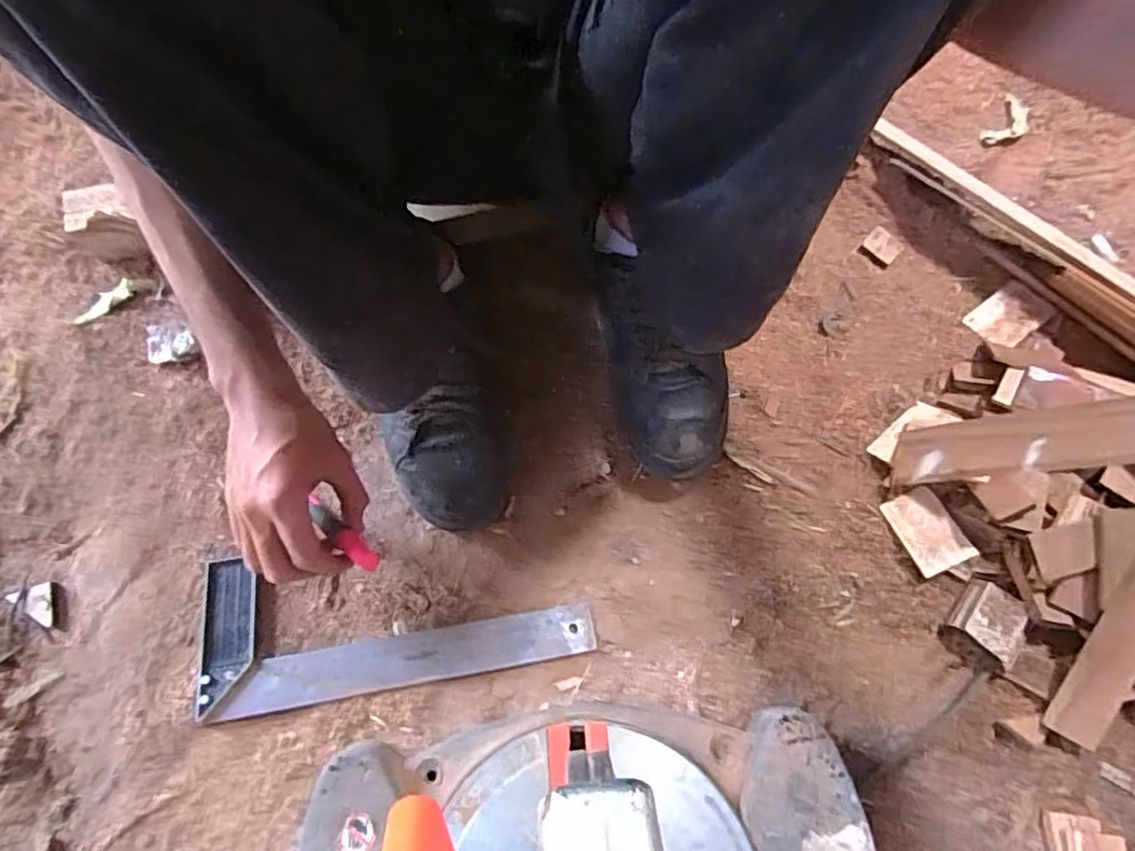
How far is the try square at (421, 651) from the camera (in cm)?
50.1
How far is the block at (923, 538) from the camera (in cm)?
54.1
